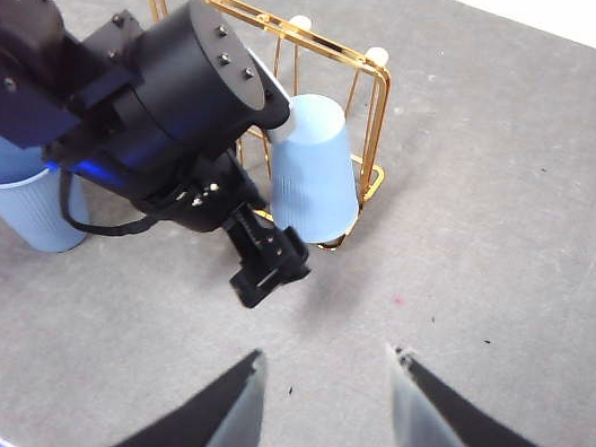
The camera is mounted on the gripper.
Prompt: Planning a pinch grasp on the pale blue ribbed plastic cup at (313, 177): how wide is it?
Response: 6.4 cm

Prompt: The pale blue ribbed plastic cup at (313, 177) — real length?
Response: 12.3 cm

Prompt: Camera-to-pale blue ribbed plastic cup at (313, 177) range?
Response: 39.3 cm

